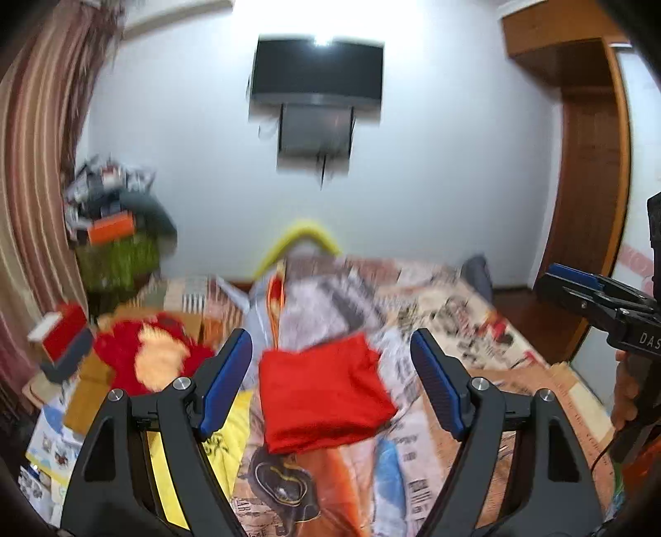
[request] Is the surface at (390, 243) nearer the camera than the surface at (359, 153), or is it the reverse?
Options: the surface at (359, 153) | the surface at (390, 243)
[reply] the surface at (359, 153)
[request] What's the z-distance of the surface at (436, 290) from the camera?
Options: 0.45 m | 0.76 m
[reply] 0.76 m
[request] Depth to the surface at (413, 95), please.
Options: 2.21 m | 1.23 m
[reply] 1.23 m
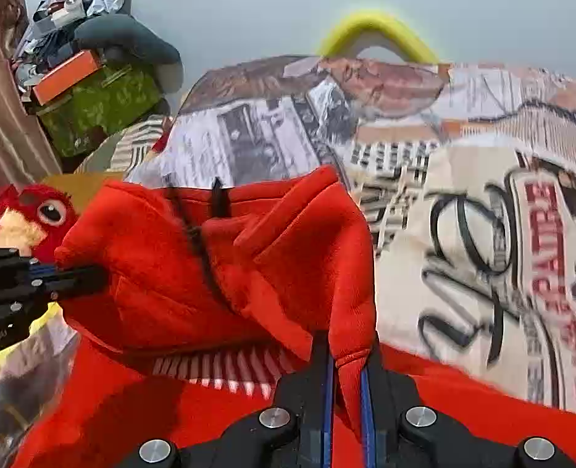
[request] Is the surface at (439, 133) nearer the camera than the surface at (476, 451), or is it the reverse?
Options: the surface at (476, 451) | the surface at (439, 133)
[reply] the surface at (476, 451)
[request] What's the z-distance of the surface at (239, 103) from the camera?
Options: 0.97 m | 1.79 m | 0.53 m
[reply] 0.53 m
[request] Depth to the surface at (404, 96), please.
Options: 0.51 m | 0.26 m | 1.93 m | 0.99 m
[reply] 0.51 m
